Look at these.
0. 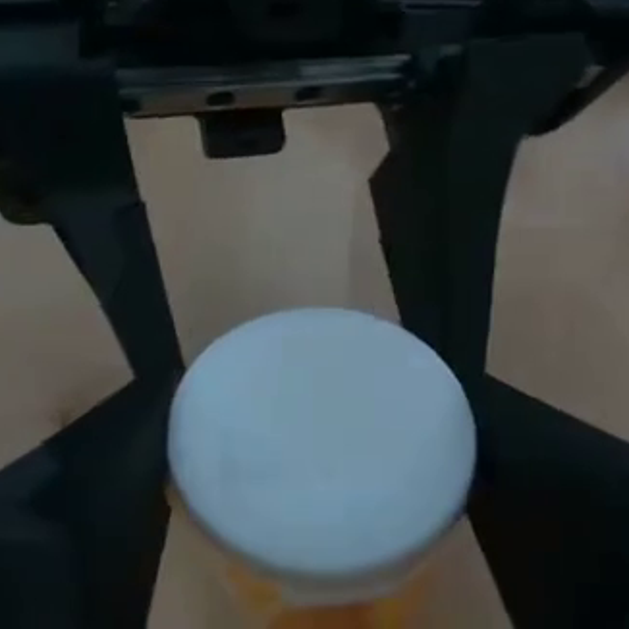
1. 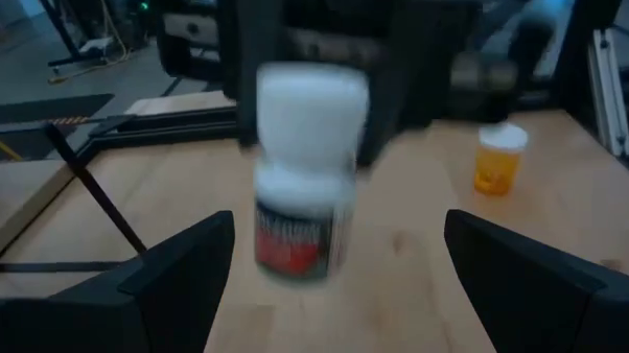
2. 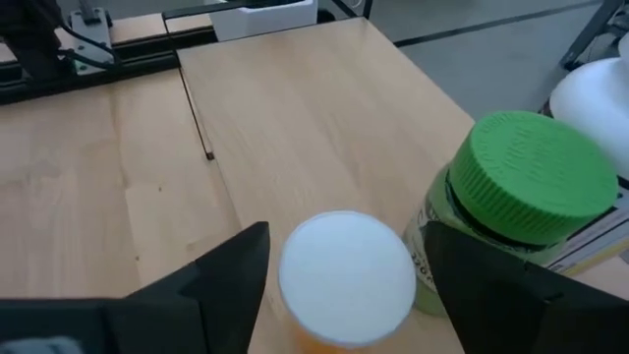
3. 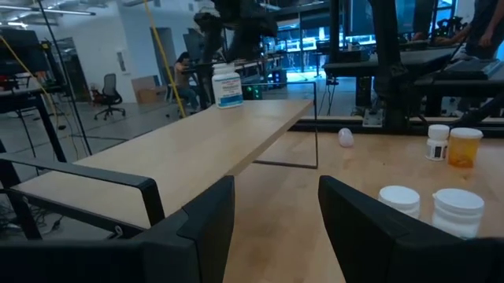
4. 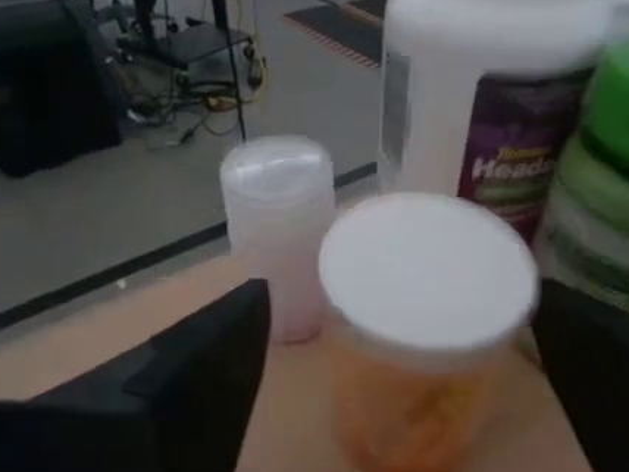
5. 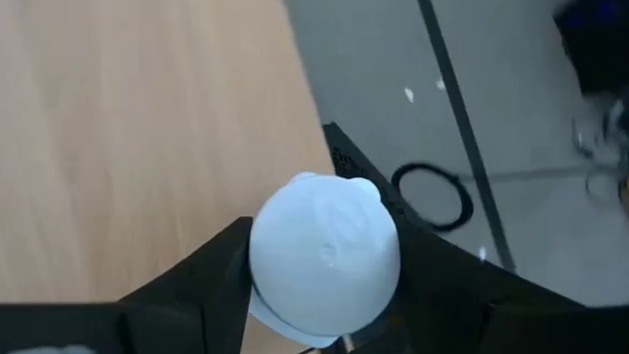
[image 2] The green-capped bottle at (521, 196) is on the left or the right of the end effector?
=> right
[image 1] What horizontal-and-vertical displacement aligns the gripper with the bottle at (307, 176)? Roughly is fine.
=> 1 cm left, then 2 cm up
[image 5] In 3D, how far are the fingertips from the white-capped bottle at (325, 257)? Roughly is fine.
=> 3 cm
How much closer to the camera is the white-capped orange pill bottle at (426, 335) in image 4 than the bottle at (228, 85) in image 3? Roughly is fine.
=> 39 cm
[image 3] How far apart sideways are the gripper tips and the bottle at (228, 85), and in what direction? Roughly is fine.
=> 6 cm left
